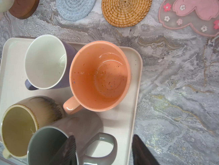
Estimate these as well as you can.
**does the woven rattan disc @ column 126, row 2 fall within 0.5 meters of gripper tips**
Yep

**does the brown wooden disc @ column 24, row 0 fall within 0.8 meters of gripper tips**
Yep

